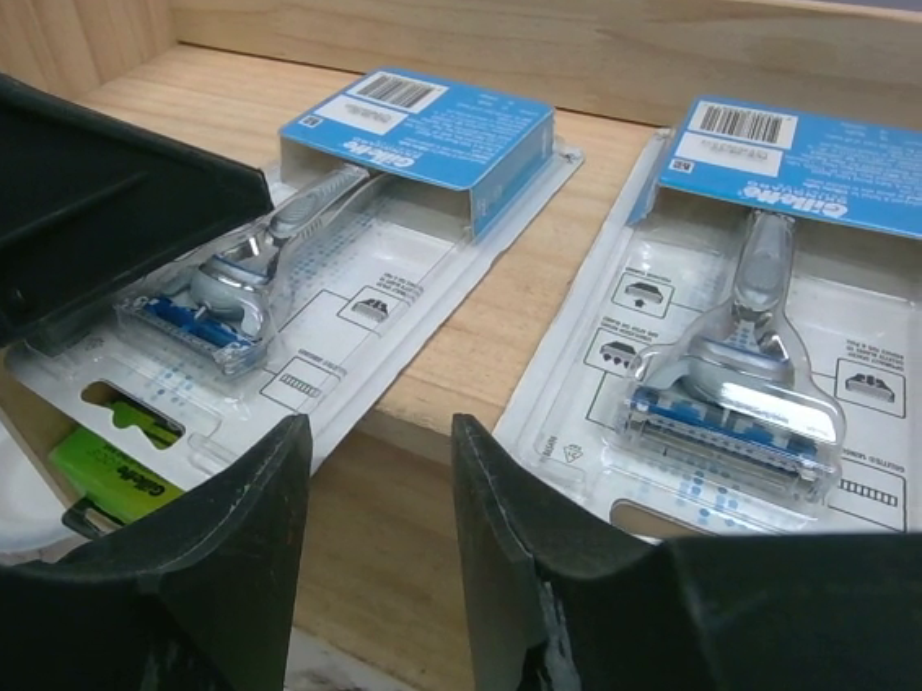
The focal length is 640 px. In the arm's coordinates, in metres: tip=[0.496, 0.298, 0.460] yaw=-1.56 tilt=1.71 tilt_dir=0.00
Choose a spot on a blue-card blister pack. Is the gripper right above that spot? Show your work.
Blue-card blister pack: at (717, 382)
Going straight down, the gripper lands at: (380, 456)
Error right in the image ≈ 0.082 m
Error up in the image ≈ 0.009 m
Image right, in the arm's axes = (cos(yaw), sin(yaw)) = (cos(-1.56), sin(-1.56)) = (0.011, -1.000)
Image up, in the arm's axes = (-sin(yaw), cos(yaw)) = (1.000, 0.011)
Move = error right · image right + error up · image up = 0.082 · (0.011, -1.000) + 0.009 · (1.000, 0.011) = (0.010, -0.082) m
Target = tip + move = (0.496, 0.298) + (0.010, -0.082) = (0.506, 0.216) m
Length of the move = √(0.010² + (-0.082)²) = 0.083 m
Lined up (within 0.02 m)? 0.083 ≥ 0.02, so no
